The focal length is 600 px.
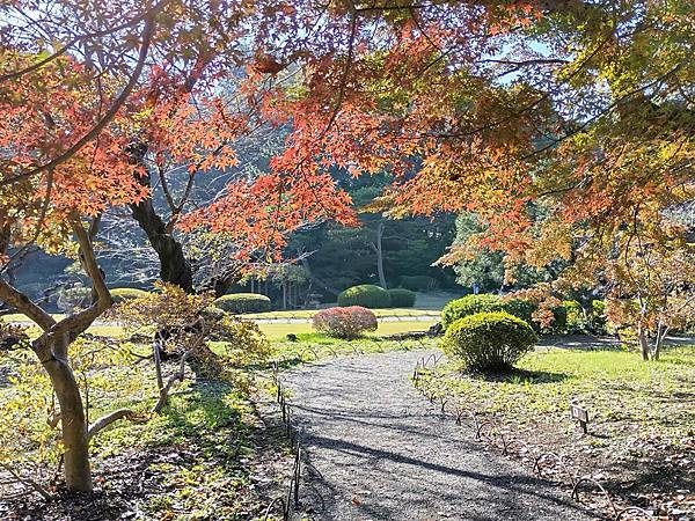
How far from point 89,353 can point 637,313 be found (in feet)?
28.5

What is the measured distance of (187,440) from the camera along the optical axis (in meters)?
5.86

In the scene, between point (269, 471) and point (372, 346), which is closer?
point (269, 471)

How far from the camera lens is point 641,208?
641cm

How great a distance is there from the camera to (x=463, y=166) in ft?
16.5

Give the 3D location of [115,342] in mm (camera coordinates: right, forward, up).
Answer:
(-2096, 5402, -737)

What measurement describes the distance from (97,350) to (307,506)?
2.11 m

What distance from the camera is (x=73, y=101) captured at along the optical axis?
13.0ft

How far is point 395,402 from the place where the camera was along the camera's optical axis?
7875mm

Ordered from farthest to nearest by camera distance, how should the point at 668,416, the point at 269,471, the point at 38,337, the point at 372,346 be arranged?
the point at 372,346 > the point at 668,416 > the point at 269,471 > the point at 38,337

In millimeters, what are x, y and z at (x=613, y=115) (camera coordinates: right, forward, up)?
(2150, 4840, 1176)

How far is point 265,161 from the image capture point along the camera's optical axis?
91.3ft

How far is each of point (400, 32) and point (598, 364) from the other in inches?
356

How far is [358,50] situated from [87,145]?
199cm

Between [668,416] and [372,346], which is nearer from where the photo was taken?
[668,416]

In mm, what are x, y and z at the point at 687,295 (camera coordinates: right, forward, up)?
(6568, 11562, -683)

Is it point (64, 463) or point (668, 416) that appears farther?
point (668, 416)

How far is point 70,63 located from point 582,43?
12.2ft

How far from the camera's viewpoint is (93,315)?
13.6 ft

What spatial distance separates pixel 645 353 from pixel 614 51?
8.82 metres

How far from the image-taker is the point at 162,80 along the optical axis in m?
3.26

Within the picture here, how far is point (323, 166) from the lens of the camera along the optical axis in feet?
18.5

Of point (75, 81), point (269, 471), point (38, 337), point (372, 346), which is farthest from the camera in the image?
point (372, 346)
